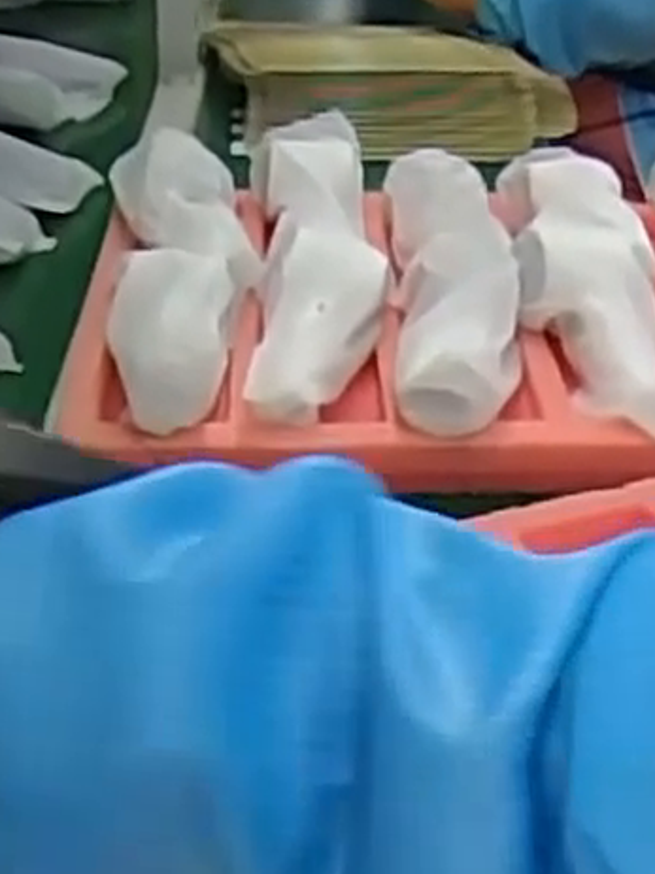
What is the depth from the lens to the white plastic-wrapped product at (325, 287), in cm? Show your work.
Edge pixels: (327, 112), (316, 421)
Actual span across the line of sight ≈ 18.5 cm
Apparent span = √((327 − 316)² + (421 − 112)²) = 309 px
Focal length ≈ 1450 px
Distance from the camera = focal length × actual span ÷ apparent span = 1450 × 18.5 ÷ 309 = 86.8 cm
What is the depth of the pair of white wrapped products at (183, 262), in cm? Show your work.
Edge pixels: (178, 129), (170, 436)
Actual span across the line of sight ≈ 18.0 cm
Apparent span = √((178 − 170)² + (436 − 129)²) = 307 px
Distance from the camera = focal length × actual span ÷ apparent span = 1450 × 18.0 ÷ 307 = 85.0 cm
